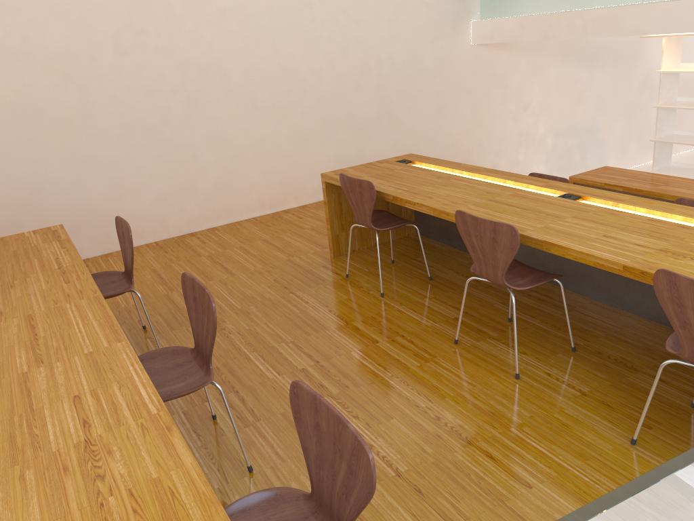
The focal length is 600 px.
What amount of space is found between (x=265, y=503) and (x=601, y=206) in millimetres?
2094

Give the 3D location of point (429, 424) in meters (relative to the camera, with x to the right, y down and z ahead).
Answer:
(0.33, 0.65, 2.39)

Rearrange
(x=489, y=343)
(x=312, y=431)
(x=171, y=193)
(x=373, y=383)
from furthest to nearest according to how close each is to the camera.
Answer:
(x=171, y=193) → (x=489, y=343) → (x=373, y=383) → (x=312, y=431)

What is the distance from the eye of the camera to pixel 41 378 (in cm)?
180

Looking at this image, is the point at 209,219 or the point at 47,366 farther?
the point at 209,219

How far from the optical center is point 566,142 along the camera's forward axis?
7.30 metres

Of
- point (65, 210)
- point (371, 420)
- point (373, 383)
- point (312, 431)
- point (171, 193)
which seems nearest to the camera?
point (312, 431)

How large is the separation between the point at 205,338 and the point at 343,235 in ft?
7.19

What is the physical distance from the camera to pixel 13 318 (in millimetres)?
2252

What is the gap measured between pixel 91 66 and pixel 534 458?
4075 millimetres

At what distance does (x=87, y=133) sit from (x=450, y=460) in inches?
148

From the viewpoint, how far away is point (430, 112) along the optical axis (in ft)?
20.2

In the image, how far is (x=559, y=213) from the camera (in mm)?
2786

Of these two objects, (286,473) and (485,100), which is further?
(485,100)

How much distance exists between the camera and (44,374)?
1825mm

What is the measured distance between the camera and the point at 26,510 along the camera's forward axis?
1275mm

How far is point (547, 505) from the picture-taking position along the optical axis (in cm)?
194

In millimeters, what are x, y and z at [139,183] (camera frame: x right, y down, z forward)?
(-1678, -623, 4870)

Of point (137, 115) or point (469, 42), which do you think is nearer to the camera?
point (137, 115)

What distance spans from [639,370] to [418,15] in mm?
4306

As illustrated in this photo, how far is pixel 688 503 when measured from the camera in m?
1.02

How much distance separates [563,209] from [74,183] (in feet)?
11.8

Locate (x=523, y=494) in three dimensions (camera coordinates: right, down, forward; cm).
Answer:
(58, 78, 199)
